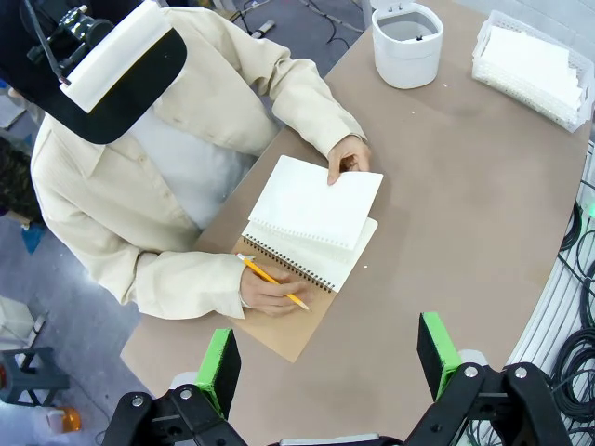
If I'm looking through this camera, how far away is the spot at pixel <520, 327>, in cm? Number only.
46.4
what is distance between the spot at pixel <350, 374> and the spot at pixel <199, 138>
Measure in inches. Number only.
19.0
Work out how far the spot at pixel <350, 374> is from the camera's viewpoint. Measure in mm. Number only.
507
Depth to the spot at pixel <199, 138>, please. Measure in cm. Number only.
57.2
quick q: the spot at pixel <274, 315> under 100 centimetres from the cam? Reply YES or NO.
YES
